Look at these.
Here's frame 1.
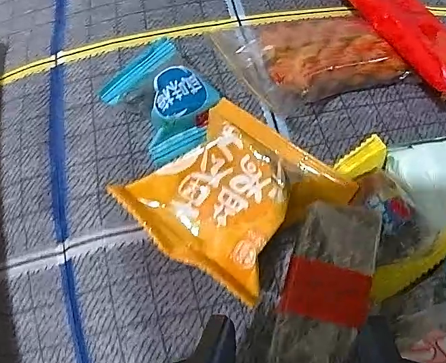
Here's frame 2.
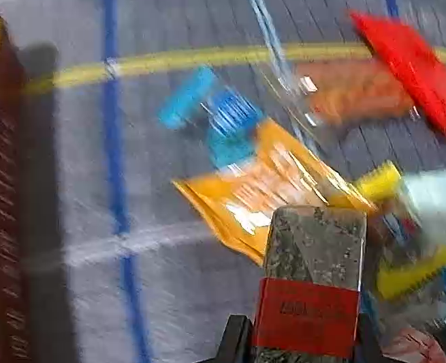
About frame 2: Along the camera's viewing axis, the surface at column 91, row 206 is 200mm out.
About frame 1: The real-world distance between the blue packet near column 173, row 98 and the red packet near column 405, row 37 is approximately 118mm.
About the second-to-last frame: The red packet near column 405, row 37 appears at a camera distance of 188mm.
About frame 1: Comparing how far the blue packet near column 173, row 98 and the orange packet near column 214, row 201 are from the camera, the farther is the blue packet.
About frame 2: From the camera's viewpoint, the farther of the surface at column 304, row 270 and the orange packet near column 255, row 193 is the orange packet near column 255, row 193.
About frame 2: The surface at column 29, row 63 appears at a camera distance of 241mm.
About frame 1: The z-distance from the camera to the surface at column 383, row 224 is 145mm.
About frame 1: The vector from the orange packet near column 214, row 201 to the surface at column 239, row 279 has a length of 29mm.
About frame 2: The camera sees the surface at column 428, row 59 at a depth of 244mm.
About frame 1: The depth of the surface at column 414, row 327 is 137mm.
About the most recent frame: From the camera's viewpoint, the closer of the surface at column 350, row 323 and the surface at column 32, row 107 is the surface at column 350, row 323.
